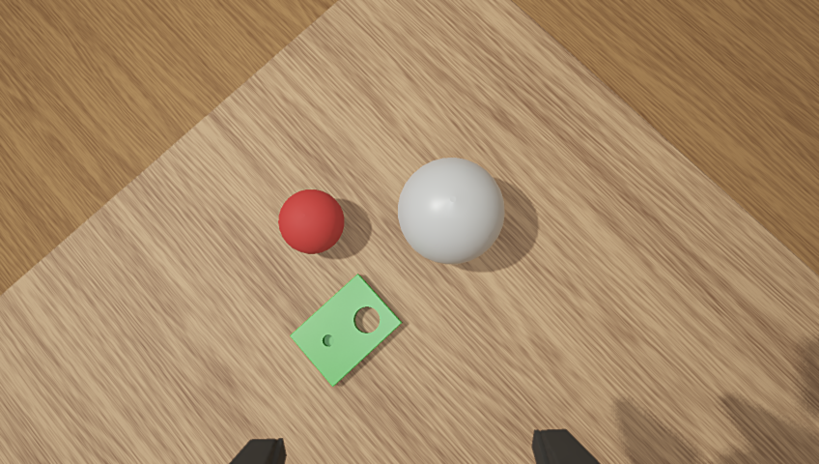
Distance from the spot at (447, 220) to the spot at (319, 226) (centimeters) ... 8.3
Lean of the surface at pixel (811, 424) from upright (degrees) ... 90
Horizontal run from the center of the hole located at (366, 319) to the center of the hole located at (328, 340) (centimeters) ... 2.9
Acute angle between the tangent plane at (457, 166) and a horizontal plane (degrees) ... 42
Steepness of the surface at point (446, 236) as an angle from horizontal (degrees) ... 37
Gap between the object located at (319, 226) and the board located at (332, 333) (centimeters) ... 2.5
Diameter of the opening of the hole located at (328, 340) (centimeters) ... 0.8
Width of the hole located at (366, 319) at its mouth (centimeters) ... 1.8
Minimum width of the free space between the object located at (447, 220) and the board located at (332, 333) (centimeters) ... 4.2
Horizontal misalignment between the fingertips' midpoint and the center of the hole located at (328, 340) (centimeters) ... 6.4
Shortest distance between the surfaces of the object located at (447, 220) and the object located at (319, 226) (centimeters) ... 3.7
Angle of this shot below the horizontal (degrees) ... 80
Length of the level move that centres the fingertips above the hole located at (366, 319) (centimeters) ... 4.4
